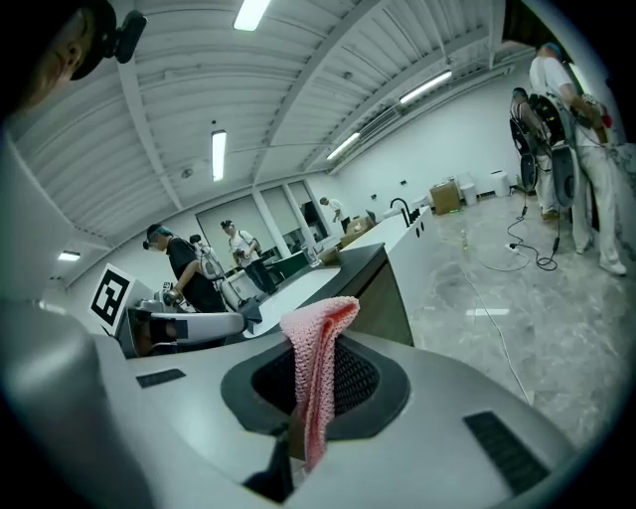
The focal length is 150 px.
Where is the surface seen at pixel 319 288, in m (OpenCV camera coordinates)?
(0.000, 0.126, 0.524)

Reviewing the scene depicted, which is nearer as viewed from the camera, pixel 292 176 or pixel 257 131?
pixel 257 131

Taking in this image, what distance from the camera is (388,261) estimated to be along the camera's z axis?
0.639 m

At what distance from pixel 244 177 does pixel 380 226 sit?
11.525 ft

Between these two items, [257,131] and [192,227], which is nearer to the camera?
[257,131]

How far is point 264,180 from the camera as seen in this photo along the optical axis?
3841mm

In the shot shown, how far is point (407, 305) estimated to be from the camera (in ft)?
3.637

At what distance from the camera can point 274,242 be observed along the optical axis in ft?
13.651

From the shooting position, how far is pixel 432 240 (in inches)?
66.38

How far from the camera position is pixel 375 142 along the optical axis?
3896mm

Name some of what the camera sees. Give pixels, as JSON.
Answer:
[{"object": "cloth", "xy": [318, 359]}]

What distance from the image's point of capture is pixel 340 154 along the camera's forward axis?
4.494m

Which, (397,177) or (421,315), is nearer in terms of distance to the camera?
(421,315)

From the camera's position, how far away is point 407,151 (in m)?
3.421

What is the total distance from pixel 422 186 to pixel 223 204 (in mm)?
5551

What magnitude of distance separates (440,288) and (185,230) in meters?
4.668

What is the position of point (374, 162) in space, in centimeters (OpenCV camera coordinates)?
(177.5, -295.6, 428.0)

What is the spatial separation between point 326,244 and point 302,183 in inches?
88.68
